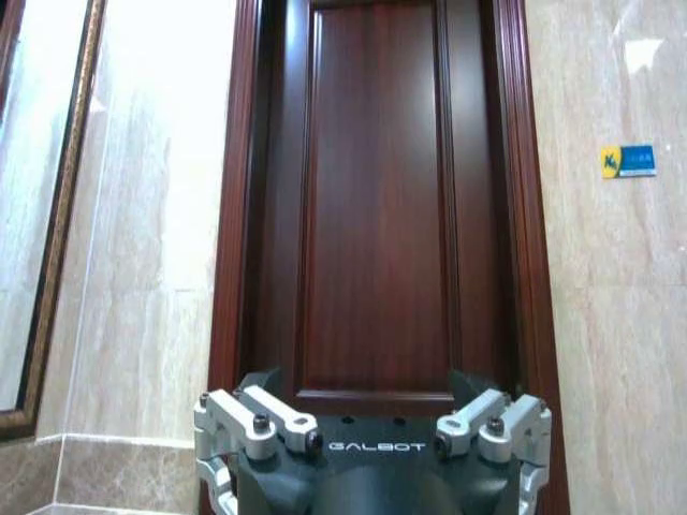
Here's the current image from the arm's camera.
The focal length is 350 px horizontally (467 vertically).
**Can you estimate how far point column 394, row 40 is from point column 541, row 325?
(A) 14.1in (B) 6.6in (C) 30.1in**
(C)

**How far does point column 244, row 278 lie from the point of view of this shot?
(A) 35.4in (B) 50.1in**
(A)

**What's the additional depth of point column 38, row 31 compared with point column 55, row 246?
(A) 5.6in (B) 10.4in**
(B)

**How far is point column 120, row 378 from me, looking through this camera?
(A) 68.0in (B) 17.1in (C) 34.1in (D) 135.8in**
(C)

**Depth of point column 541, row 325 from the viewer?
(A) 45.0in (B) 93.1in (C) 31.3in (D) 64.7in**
(C)

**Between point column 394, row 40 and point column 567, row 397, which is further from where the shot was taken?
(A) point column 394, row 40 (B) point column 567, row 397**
(A)

